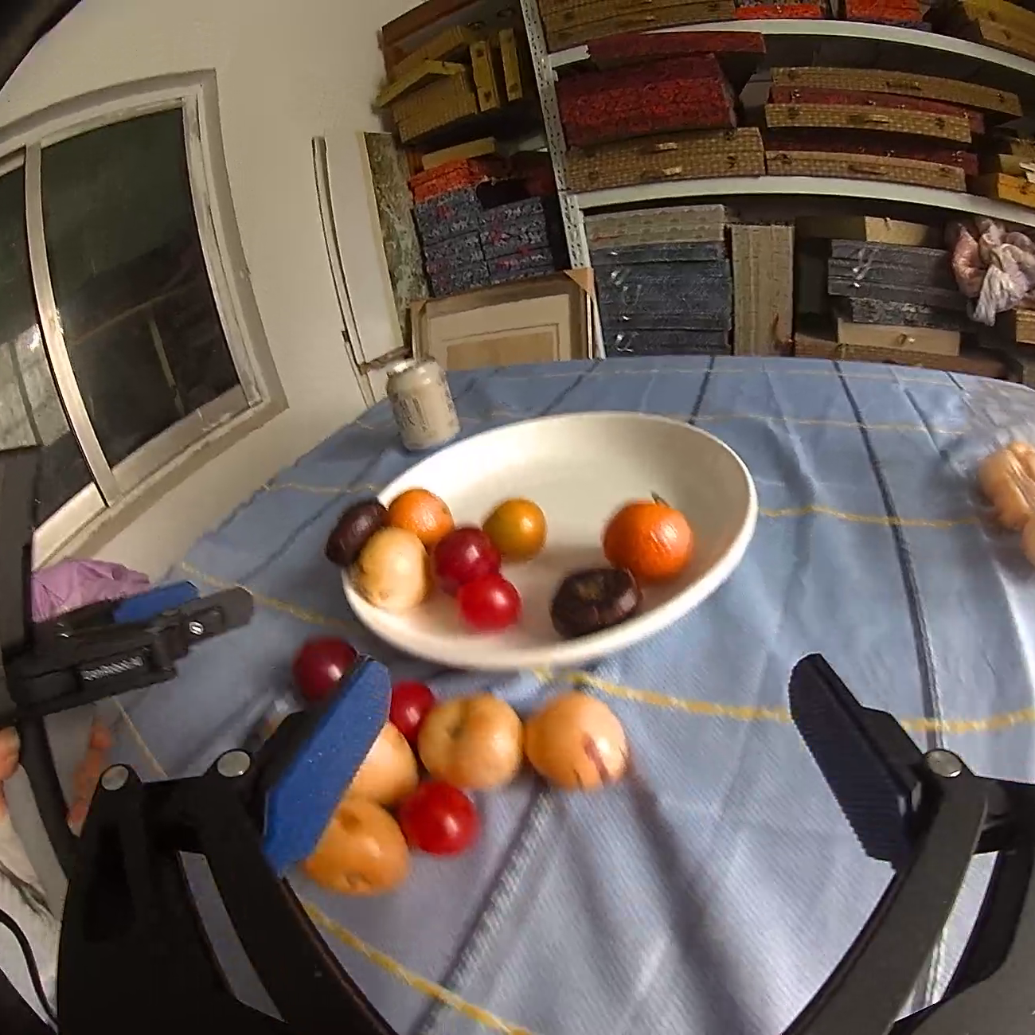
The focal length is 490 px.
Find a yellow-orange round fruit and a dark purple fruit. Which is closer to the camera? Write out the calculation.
Yellow-orange round fruit: at (515, 527), depth ≈ 27.5 cm
Dark purple fruit: at (595, 600), depth ≈ 22.3 cm
Compare the depths: 22.3 < 27.5
Closer: dark purple fruit
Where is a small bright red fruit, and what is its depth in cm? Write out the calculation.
Location: (490, 600)
Edges: (461, 617), (518, 592)
Size in pixels = √((518 − 461)² + (617 − 592)²) = 62 px
True size ≈ 3.1 cm
Depth = focal length × true size / size in pixels = 490 × 3.1 / 62 = 24.5 cm
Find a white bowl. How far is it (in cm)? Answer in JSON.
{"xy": [675, 445], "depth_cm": 35.1}
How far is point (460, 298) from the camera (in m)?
1.413
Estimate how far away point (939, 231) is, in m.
0.899
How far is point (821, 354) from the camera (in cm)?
114.5
